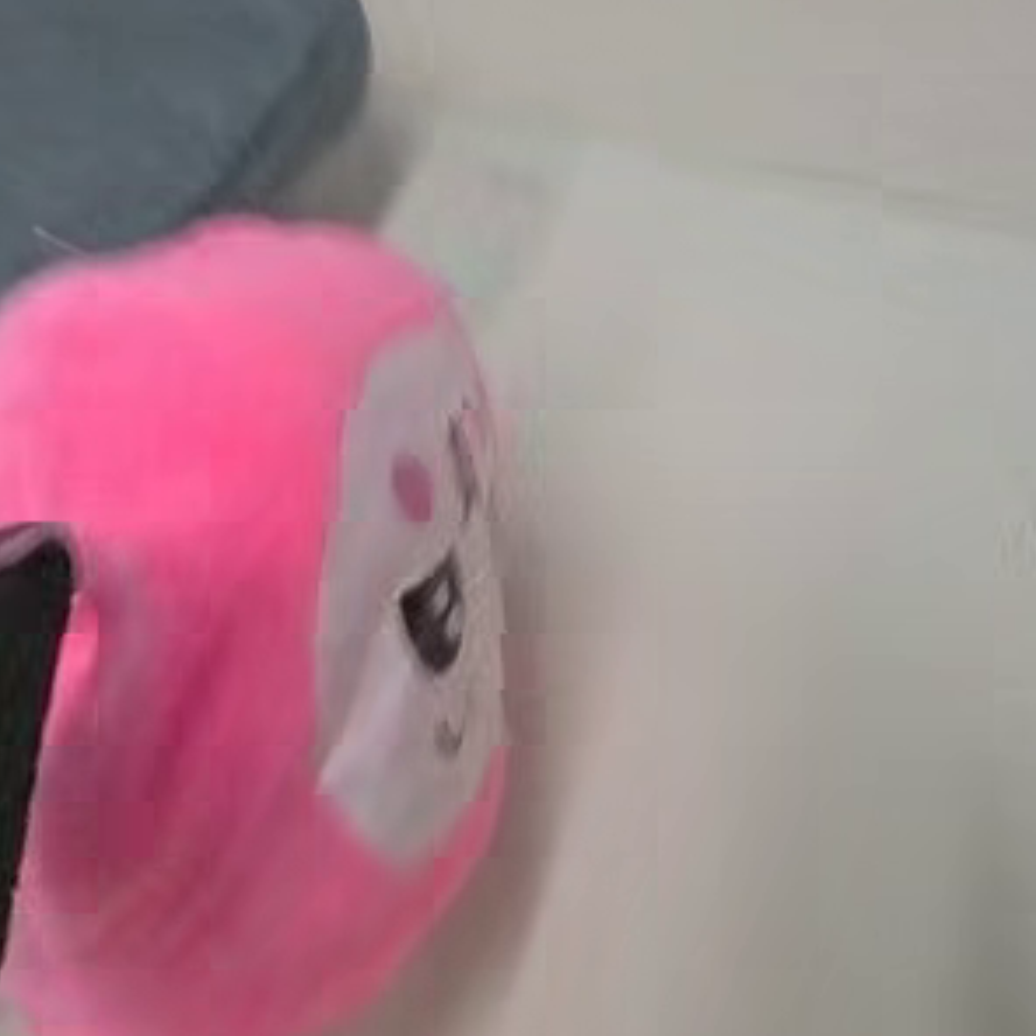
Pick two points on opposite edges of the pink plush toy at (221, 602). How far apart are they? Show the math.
Real span ≈ 7.3 cm
Endpoints: (139, 252), (322, 1029)
Apparent span = √((322 - 139)² + (1029 - 252)²) = 798 px
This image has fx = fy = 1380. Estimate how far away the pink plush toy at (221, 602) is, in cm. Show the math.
Distance = focal length × real span / apparent span = 1380 × 7.3 / 798 = 12.6 cm
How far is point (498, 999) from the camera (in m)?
0.154
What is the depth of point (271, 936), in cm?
11.4
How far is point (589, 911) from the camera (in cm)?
16.1
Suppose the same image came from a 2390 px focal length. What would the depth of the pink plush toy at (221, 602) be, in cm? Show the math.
Distance = focal length × real span / apparent span = 2390 × 7.3 / 798 = 21.9 cm
